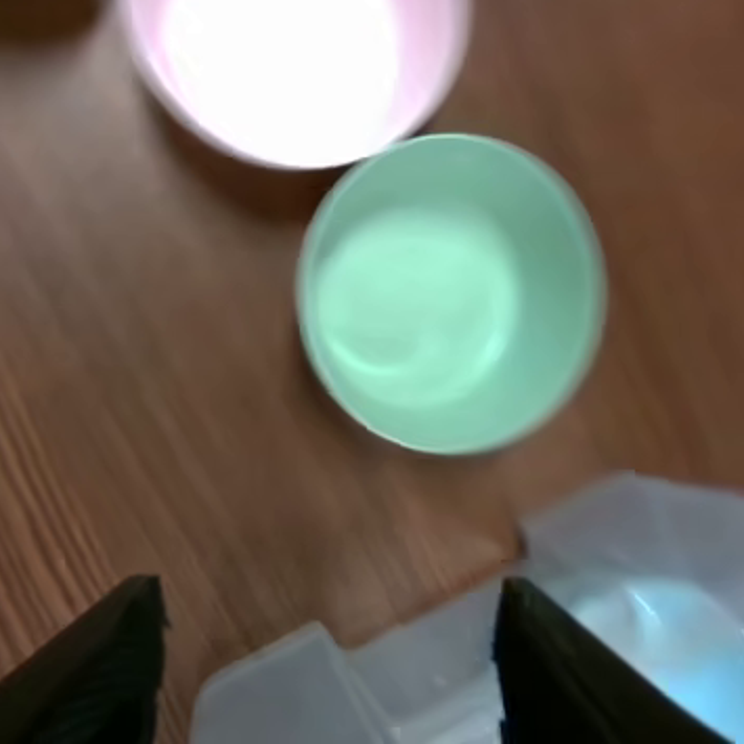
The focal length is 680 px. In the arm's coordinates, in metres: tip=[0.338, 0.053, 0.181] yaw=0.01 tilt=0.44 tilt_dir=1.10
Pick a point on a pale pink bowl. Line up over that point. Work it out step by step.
Pale pink bowl: at (302, 74)
Spot straight below the gripper: (232, 415)
Error right in the image ≈ 0.028 m
Error up in the image ≈ 0.142 m
Image right, in the arm's axes = (cos(yaw), sin(yaw)) = (cos(0.01), sin(0.01)) = (1.000, 0.010)
Image up, in the arm's axes = (-sin(yaw), cos(yaw)) = (-0.010, 1.000)
Move = error right × image right + error up × image up = 0.028 × (1.000, 0.010) + 0.142 × (-0.010, 1.000) = (0.027, 0.142) m
Goal = tip + move = (0.338, 0.053) + (0.027, 0.142) = (0.365, 0.195) m
Length of the move = √(0.027² + 0.142²) = 0.145 m
Lined up to begin with (within 0.02 m)? 0.145 ≥ 0.02, so no
